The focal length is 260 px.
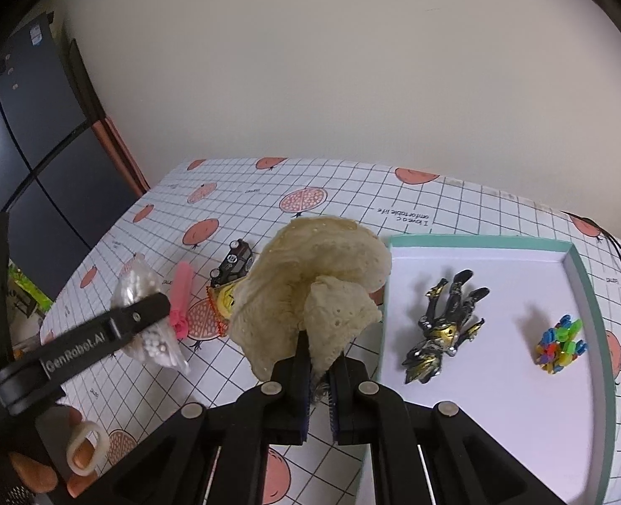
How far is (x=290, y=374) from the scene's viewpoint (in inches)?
3.39

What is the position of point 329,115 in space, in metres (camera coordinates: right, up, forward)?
(0.034, 0.251, 0.424)

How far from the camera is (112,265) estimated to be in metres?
0.43

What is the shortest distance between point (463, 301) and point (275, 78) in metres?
0.49

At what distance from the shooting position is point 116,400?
0.22m

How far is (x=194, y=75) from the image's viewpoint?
0.51 meters

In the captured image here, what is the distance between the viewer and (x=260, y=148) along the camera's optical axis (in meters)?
0.60

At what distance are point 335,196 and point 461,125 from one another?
0.760ft

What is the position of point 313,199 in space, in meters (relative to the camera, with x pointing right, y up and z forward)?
(0.005, 0.079, 0.377)

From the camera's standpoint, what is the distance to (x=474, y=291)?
19.5 cm

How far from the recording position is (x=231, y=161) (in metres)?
0.58

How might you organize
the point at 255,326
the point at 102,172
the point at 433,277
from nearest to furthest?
1. the point at 255,326
2. the point at 433,277
3. the point at 102,172

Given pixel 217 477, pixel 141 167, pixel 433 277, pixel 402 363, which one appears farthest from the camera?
pixel 141 167

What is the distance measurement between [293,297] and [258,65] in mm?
512

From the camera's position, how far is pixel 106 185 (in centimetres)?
111.4

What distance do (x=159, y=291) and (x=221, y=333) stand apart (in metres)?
0.11

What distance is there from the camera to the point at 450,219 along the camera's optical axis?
0.28 meters

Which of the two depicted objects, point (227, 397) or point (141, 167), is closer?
point (227, 397)

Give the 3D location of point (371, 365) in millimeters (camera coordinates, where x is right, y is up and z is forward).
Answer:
(51, -94, 197)

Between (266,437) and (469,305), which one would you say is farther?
(469,305)

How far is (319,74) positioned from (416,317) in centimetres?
41.3

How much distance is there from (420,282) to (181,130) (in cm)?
87.2

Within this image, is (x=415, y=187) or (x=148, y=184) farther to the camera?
(x=148, y=184)
